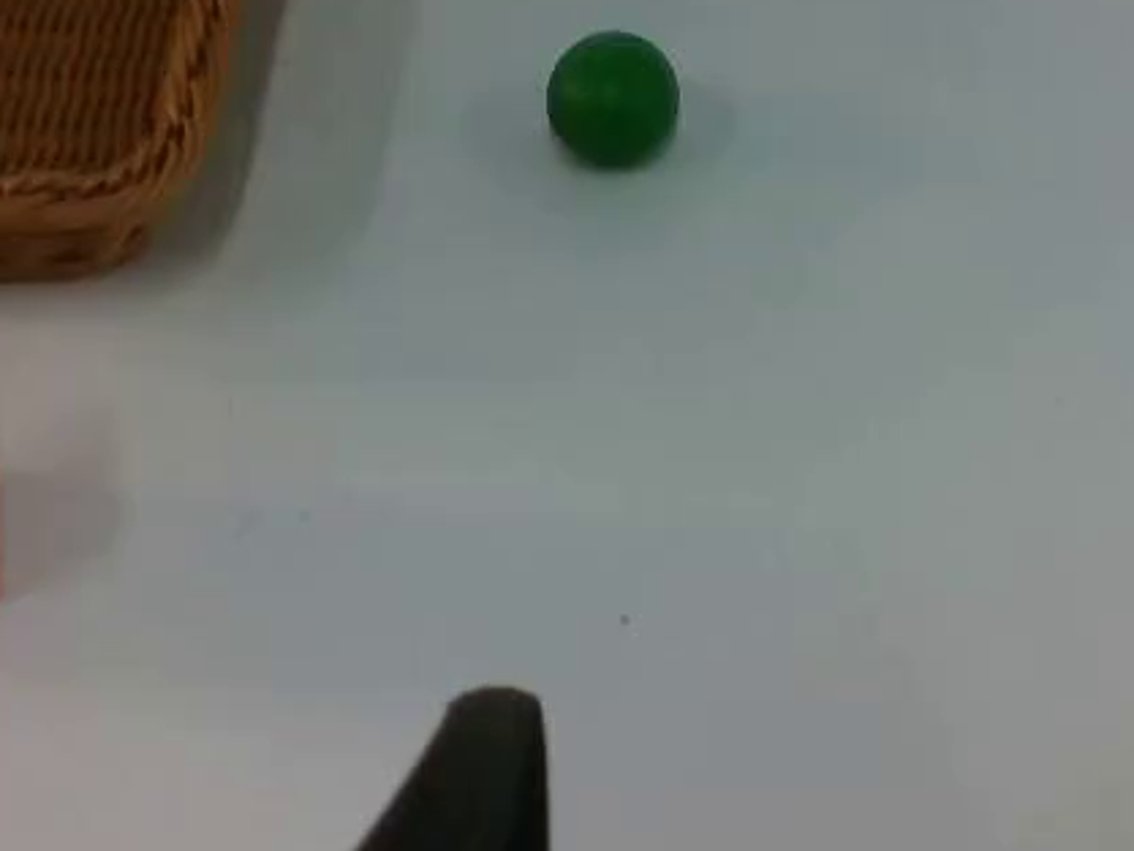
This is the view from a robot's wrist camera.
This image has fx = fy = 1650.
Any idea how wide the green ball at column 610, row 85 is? About 4.3 centimetres.
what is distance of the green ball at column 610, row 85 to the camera About 53.3 centimetres.
